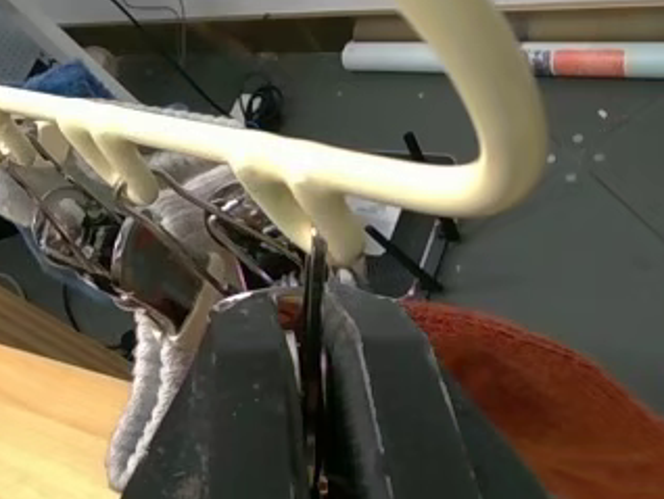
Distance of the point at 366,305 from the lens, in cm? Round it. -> The camera is 9 cm from the point at 366,305.
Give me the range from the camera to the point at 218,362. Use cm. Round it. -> Somewhere near 8 cm.
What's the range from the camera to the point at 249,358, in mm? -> Depth: 76 mm.
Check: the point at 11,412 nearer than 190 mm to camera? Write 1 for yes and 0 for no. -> 0
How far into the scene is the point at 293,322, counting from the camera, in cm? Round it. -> The camera is 9 cm from the point at 293,322.
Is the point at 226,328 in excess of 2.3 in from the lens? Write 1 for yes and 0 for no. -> 1
